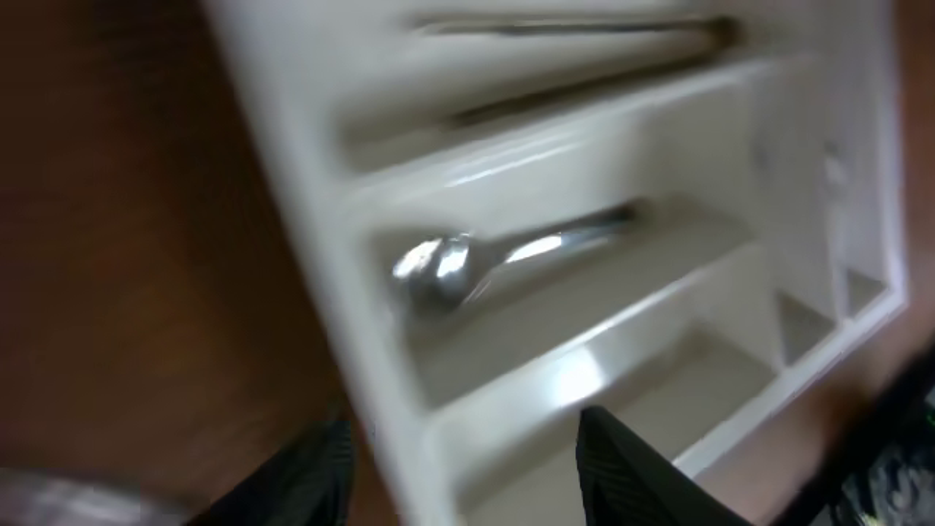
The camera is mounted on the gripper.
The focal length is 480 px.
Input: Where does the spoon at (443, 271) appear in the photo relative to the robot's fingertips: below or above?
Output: above
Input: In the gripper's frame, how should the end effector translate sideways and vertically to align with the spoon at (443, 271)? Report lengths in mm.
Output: left: 13 and down: 40
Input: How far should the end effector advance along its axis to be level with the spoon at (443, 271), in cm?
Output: 15.0
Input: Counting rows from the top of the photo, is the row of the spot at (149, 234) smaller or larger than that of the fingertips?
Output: smaller
